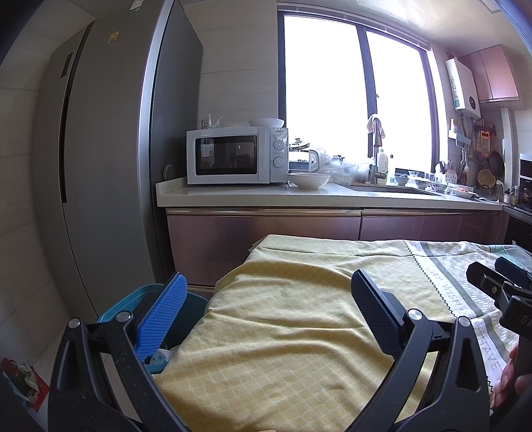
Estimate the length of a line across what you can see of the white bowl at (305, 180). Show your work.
Actual size ~ 16.4 cm
Edge pixels: (289, 181), (328, 181)
Size in pixels = 328 - 289 = 39 px
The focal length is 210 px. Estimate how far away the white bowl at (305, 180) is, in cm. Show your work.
Distance from the camera = focal length * actual size / size in pixels = 210 * 16.4 / 39 = 88.3 cm
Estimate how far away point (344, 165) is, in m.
1.172
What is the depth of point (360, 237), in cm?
72.2
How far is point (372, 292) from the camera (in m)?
0.084
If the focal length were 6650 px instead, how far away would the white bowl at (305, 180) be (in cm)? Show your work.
Distance from the camera = focal length * actual size / size in pixels = 6650 * 16.4 / 39 = 2796.4 cm
